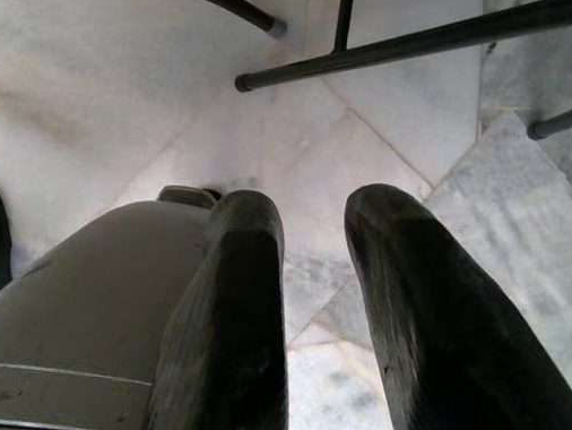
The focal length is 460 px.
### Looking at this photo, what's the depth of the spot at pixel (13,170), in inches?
Maybe 23.3 in.

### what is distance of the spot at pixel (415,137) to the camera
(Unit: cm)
That's 65.9 cm.

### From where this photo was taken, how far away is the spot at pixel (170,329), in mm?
68 mm or so.

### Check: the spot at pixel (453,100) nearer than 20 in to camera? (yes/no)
no

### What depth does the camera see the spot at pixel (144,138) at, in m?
Depth: 0.609 m.

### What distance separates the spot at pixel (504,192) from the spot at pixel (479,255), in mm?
My estimate is 98 mm.

